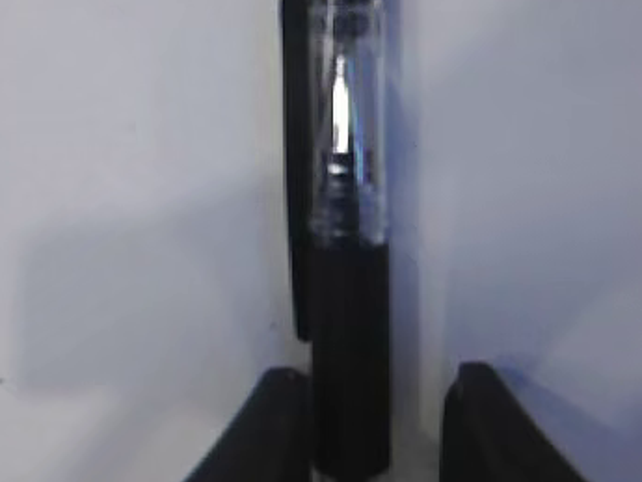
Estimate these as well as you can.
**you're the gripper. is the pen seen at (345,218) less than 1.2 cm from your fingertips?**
no

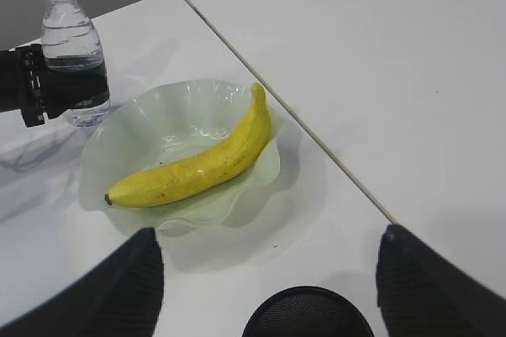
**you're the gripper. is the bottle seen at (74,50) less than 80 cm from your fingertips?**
yes

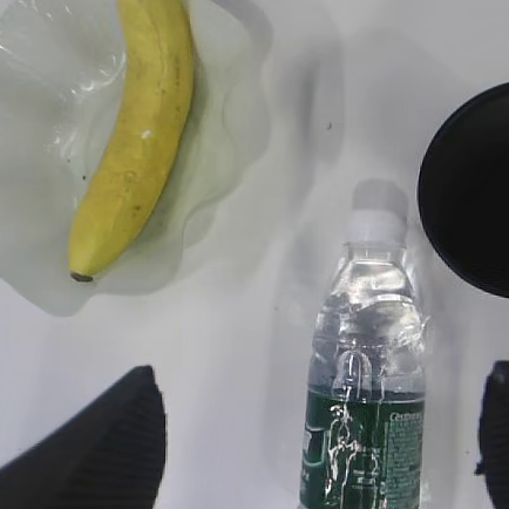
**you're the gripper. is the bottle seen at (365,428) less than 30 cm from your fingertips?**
yes

